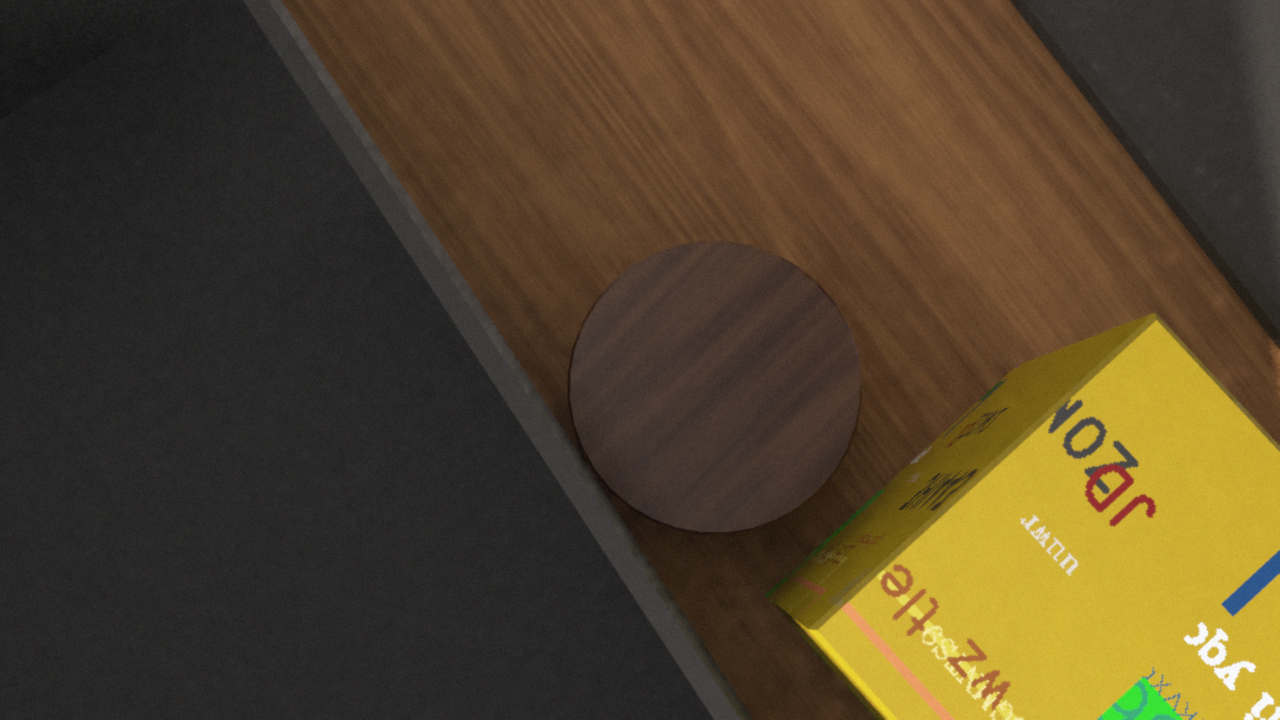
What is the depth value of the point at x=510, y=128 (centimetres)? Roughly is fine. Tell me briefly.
Approximately 34 centimetres.
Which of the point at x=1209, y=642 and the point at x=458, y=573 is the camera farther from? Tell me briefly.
That's the point at x=458, y=573.
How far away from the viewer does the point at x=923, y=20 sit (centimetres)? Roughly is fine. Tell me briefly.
The depth is 34 centimetres.
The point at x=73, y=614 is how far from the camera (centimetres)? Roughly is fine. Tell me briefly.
I'd estimate 33 centimetres.
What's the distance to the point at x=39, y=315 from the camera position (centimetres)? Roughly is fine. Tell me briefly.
The camera is 33 centimetres from the point at x=39, y=315.
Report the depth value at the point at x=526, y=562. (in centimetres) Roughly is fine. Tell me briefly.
Depth: 33 centimetres.
